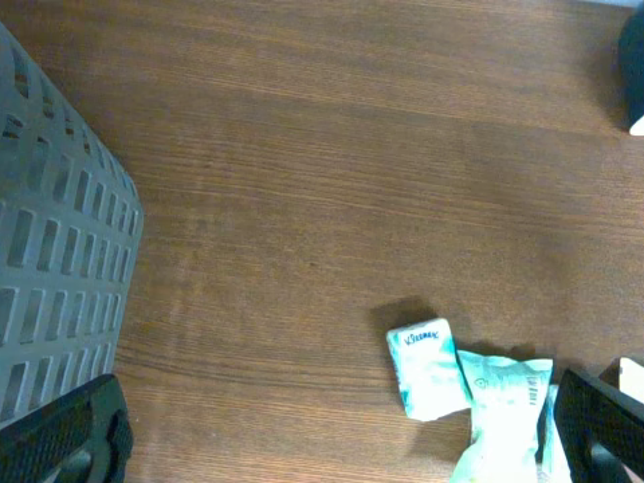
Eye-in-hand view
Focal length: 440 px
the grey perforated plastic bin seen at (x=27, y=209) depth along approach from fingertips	12.7 centimetres.
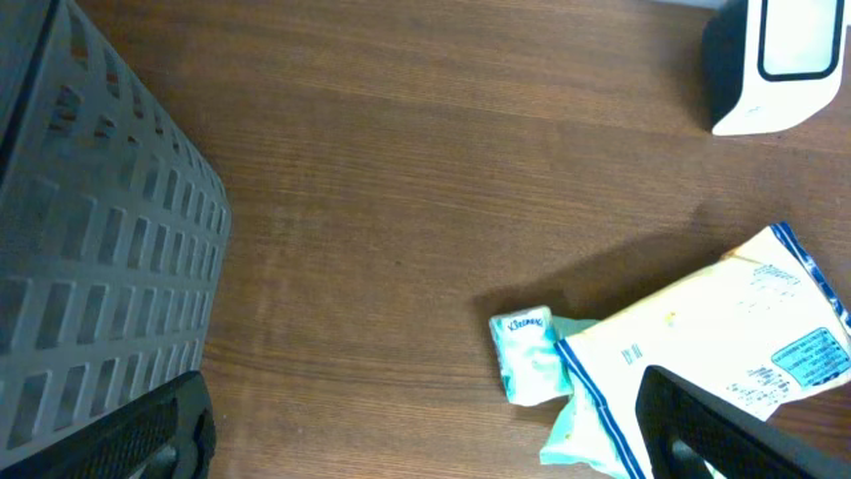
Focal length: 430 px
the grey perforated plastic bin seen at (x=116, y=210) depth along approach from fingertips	12.1 centimetres.
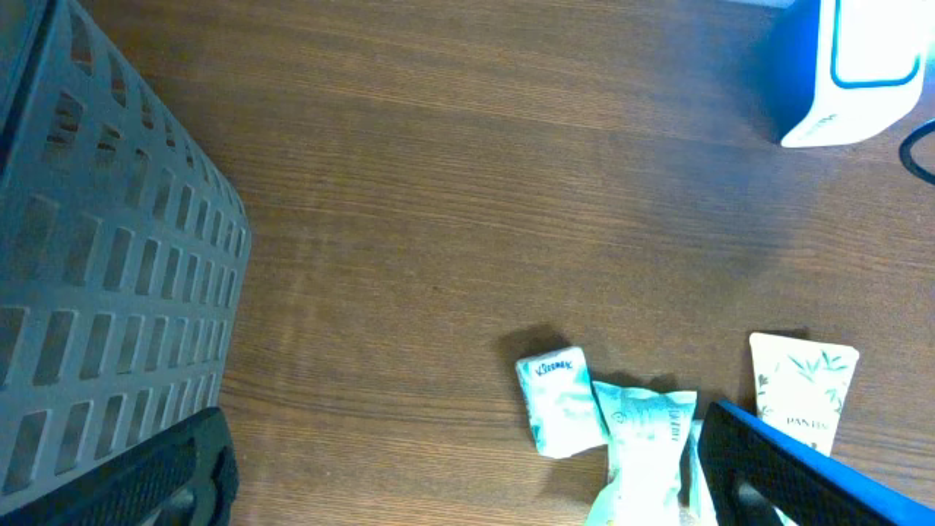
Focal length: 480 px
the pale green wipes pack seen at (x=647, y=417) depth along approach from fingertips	19.6 centimetres.
